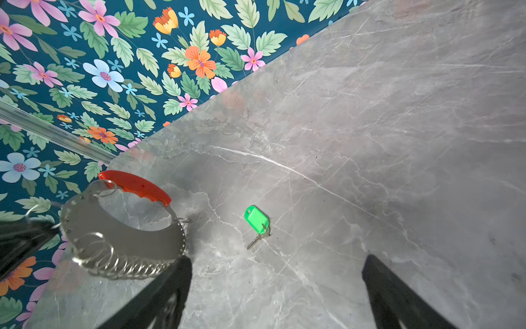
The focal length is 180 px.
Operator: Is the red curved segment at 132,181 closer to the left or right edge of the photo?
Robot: left
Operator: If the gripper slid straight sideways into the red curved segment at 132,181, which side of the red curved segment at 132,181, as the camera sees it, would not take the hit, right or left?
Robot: left
